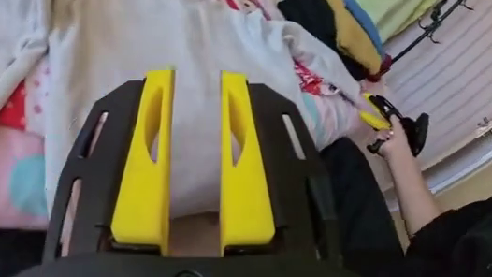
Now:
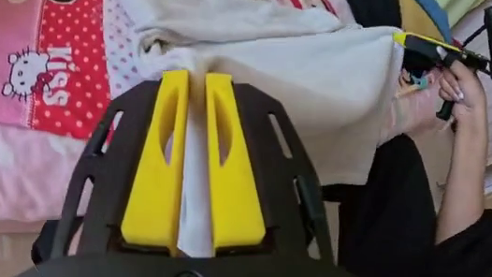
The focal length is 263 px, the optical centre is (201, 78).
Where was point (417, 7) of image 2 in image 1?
[353, 20]
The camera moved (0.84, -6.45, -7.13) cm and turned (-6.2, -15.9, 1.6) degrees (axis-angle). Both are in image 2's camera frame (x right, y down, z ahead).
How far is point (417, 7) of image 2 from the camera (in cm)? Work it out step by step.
Match in image 1: (353, 20)
Lens distortion: too large to triangulate
Depth by eye ~ 75.3 cm
